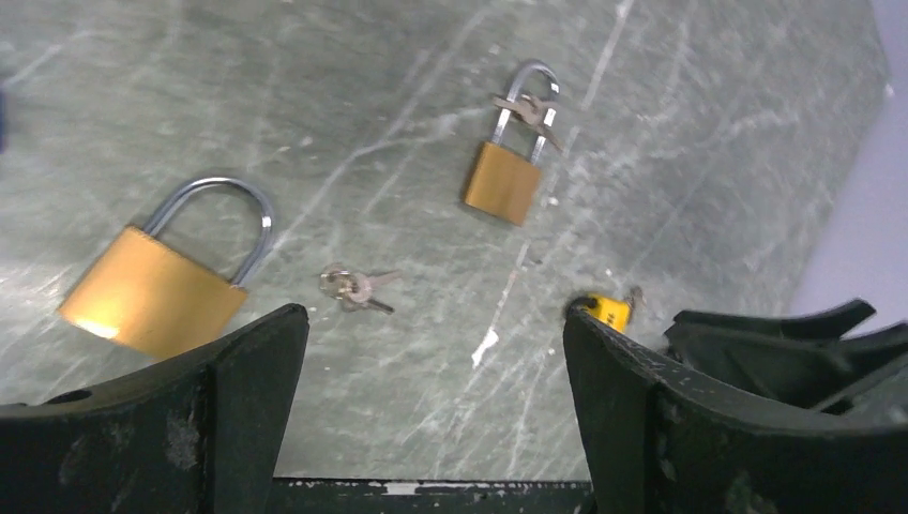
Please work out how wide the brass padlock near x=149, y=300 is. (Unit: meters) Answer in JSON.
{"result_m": 0.066}
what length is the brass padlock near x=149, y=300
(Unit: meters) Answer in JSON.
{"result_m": 0.101}
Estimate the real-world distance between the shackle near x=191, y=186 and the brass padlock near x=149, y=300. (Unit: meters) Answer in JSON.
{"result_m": 0.060}
